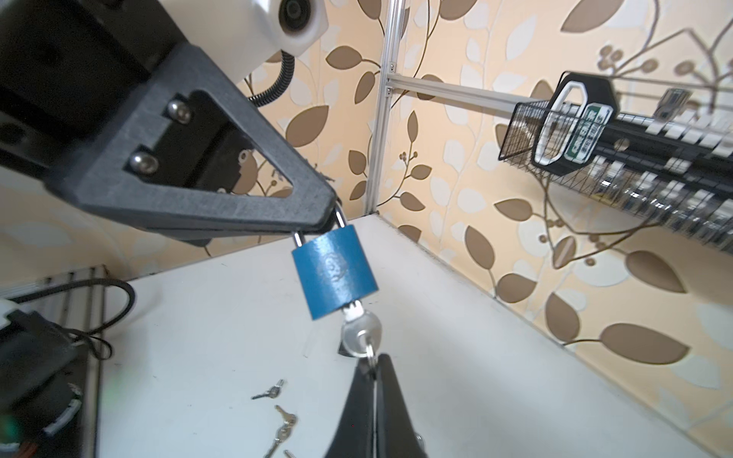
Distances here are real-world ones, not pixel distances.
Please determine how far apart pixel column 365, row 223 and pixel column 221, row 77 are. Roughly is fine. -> roughly 79 cm
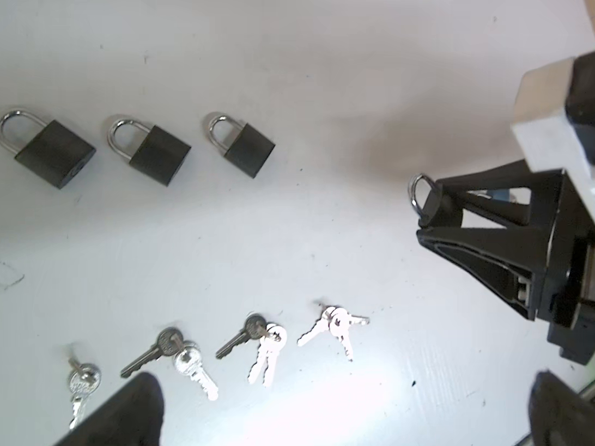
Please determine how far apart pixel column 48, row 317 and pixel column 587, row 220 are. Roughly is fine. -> roughly 31 cm
